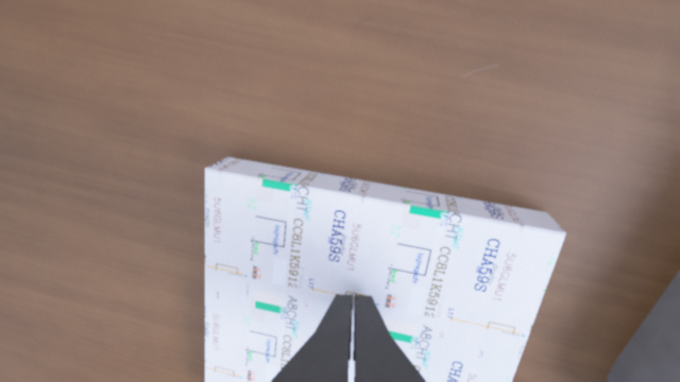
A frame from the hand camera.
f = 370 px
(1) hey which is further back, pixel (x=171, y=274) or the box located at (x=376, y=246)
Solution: pixel (x=171, y=274)
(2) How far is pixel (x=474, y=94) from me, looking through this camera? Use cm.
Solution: 14.2 cm
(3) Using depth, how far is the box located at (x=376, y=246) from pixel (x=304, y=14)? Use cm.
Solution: 9.5 cm
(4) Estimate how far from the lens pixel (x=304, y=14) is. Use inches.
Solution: 5.7 in
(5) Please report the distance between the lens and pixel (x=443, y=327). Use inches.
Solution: 6.0 in
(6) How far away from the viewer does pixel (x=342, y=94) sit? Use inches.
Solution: 6.0 in
